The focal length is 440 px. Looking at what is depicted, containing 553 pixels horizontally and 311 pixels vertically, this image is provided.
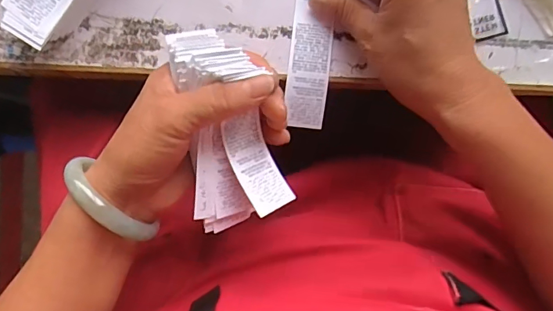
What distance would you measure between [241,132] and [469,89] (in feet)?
0.47

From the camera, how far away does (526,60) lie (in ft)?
1.10

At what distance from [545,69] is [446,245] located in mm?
157

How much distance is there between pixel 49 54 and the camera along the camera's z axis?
0.32 meters

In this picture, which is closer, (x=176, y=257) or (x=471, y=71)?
(x=471, y=71)

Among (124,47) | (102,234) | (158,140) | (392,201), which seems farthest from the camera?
(392,201)

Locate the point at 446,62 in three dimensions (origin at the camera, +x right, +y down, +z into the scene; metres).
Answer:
(0.103, -0.056, 0.264)

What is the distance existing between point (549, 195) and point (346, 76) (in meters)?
0.15

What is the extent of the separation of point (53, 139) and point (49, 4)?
155 mm

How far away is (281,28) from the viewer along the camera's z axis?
32.6cm

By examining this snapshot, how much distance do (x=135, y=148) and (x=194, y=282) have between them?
12.9 cm

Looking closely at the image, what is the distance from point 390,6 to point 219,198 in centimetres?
16.1

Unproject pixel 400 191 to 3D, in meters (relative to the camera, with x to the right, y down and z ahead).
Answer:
(0.109, 0.032, 0.383)

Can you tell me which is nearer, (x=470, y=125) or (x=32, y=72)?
(x=470, y=125)

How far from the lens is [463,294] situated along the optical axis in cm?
27.8

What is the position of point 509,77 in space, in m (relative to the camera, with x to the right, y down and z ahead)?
(0.179, -0.060, 0.335)

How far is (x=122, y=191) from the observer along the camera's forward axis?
255 mm

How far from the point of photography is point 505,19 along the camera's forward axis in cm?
33.4

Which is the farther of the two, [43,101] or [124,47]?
[43,101]

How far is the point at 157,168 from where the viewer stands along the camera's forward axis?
250 mm

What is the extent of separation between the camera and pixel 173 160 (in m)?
0.26

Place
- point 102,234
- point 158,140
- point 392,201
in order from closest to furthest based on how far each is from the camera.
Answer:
point 158,140, point 102,234, point 392,201

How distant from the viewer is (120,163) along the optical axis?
0.25 meters
